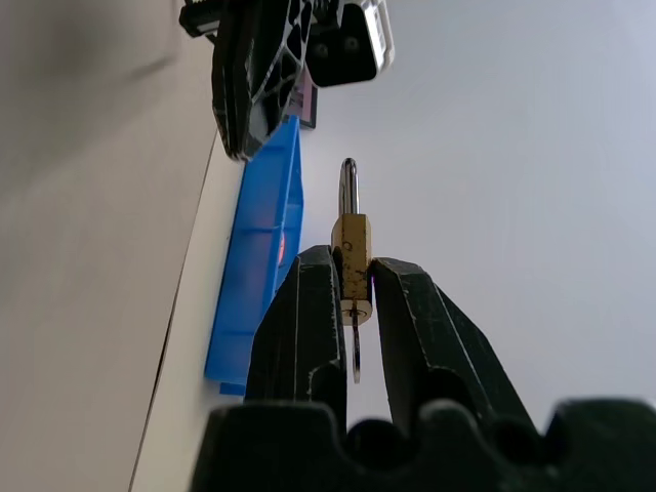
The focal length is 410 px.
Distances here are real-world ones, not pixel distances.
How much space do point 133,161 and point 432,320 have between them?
228 mm

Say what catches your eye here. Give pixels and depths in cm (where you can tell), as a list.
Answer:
- brass padlock (356,261): 10.2 cm
- key (356,354)

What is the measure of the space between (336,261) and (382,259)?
0.039 feet

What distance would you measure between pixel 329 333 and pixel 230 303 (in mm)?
404

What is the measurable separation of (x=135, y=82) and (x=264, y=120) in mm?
139

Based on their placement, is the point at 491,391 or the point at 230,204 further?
the point at 230,204

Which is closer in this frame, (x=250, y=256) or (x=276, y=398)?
(x=276, y=398)

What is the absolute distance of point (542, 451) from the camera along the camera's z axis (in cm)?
5.6

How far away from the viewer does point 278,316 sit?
0.072 metres

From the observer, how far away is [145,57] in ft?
0.801

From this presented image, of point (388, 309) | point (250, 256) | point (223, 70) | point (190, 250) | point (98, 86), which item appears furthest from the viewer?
point (250, 256)

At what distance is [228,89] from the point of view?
136 mm

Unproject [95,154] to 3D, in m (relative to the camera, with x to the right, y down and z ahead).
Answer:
(-0.115, -0.046, 0.205)

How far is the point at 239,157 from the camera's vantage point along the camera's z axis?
14.0 cm

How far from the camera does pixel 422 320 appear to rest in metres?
0.069

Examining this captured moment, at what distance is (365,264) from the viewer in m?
0.101

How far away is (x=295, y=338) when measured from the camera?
0.066 metres

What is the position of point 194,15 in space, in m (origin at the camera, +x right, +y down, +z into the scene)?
(-0.059, -0.107, 0.188)
